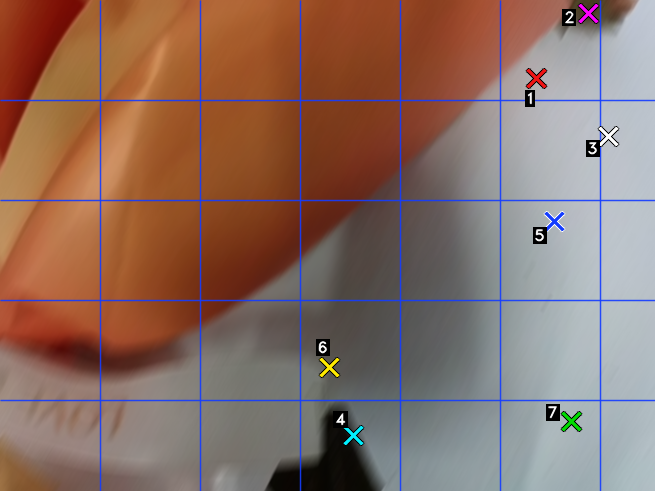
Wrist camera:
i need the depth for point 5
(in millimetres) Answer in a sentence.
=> The estimated depth of point 5 from the camera is 109 mm.
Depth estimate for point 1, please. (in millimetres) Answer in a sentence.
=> Point 1 appears at a camera distance of 124 mm.
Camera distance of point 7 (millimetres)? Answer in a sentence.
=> The range from the camera to point 7 is 90 mm.
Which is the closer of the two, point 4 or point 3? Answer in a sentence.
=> Of point 4 and point 3, nearest the camera position is point 4.
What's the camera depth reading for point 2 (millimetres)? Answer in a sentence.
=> Point 2 has a depth from the camera of 124 mm.
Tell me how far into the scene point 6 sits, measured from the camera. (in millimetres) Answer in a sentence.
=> The z-distance from the camera to point 6 is 107 mm.
